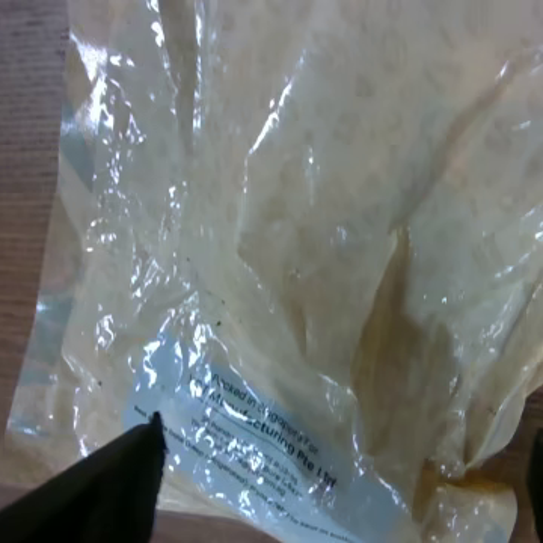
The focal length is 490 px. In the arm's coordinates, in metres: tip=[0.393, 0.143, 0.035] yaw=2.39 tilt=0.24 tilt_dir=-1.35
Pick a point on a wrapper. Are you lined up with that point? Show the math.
Wrapper: at (395, 187)
Spot straight below the gripper: (358, 405)
Error right in the image ≈ 0.005 m
Error up in the image ≈ 0.047 m
Image right, in the arm's axes = (cos(yaw), sin(yaw)) = (cos(2.39), sin(2.39)) = (-0.731, 0.683)
Image up, in the arm's axes = (-sin(yaw), cos(yaw)) = (-0.683, -0.731)
Move = error right × image right + error up × image up = 0.005 × (-0.731, 0.683) + 0.047 × (-0.683, -0.731) = (-0.036, -0.031) m
Target = tip + move = (0.393, 0.143) + (-0.036, -0.031) = (0.357, 0.112) m
Length of the move = √((-0.036)² + (-0.031)²) = 0.048 m
Lined up (within 0.02 m)? 0.048 ≥ 0.02, so no
